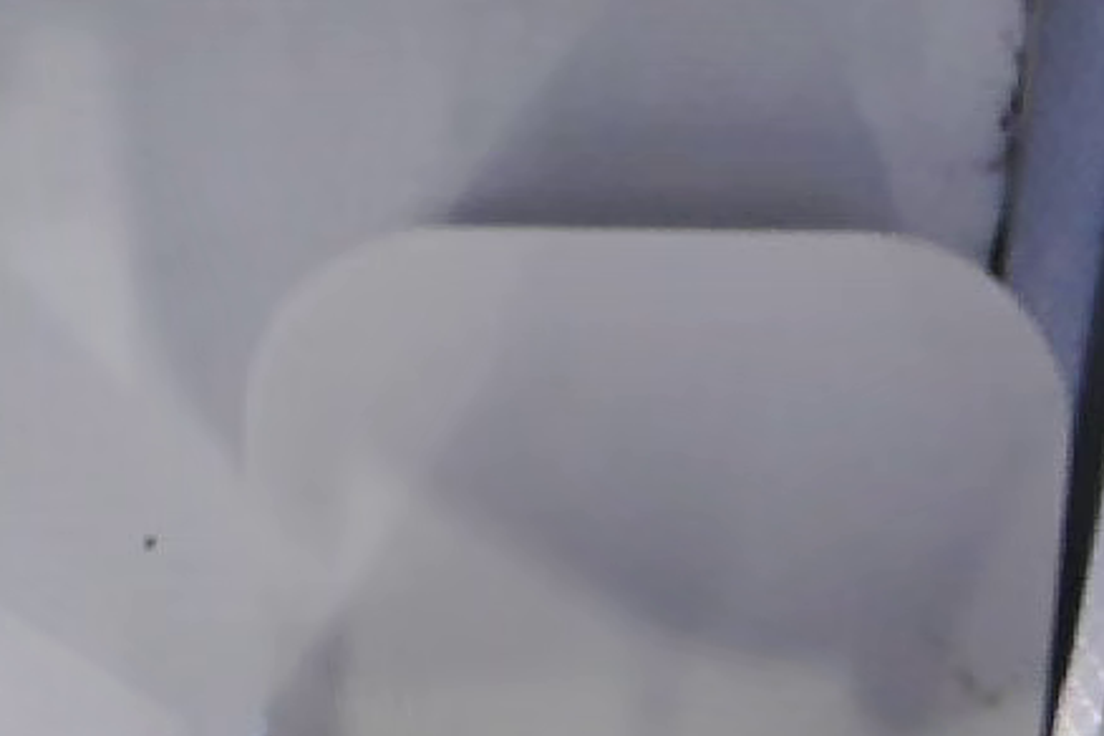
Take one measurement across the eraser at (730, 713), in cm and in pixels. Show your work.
True span ≈ 5.9 cm
Edges: (273, 713), (1042, 713)
Apparent span = 1042 - 273 = 769 px
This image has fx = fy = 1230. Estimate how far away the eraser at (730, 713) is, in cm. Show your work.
Depth = focal length × true span / apparent span = 1230 × 5.9 / 769 = 9.4 cm
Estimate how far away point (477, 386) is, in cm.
8.9
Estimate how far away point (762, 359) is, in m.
0.09
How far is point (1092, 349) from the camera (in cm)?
11.9
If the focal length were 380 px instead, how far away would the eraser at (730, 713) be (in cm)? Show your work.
Depth = focal length × true span / apparent span = 380 × 5.9 / 769 = 2.9 cm
